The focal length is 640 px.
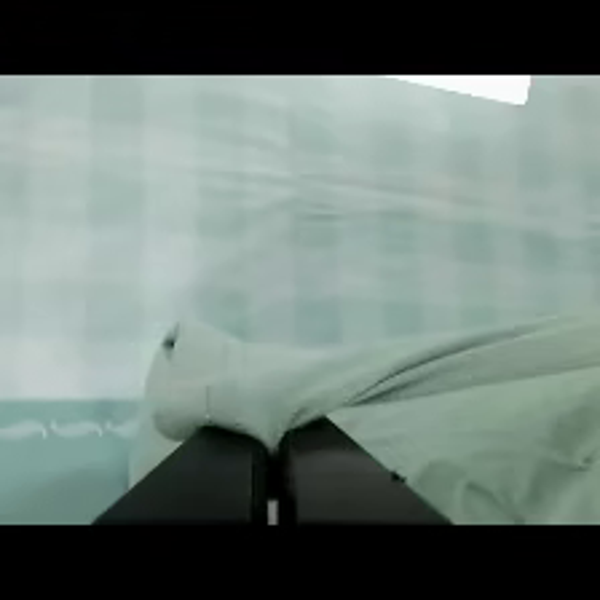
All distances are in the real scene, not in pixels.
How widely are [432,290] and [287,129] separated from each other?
178 mm

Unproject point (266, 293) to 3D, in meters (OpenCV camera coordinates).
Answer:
(-0.010, -0.013, 0.486)

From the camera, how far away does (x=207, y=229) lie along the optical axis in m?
0.480

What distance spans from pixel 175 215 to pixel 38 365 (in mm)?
143

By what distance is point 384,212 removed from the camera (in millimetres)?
535

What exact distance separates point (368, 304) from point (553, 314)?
0.187m

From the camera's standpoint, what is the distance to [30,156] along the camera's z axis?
17.63 inches

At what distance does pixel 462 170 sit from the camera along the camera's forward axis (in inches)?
22.55

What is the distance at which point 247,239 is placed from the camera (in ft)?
1.606

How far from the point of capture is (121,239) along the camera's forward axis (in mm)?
456

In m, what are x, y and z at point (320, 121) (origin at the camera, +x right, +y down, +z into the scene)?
(0.034, -0.156, 0.532)

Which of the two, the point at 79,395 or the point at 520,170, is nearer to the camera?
the point at 79,395

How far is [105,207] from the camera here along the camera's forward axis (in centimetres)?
45.7

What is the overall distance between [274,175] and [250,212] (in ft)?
0.128

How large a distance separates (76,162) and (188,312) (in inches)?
5.23

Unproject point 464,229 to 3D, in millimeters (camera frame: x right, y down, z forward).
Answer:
(161, -71, 561)

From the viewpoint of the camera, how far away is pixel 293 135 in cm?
52.1

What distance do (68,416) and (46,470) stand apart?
0.036m

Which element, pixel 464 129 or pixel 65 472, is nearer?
pixel 65 472

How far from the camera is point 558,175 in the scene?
2.002 ft

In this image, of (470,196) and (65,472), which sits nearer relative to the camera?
(65,472)
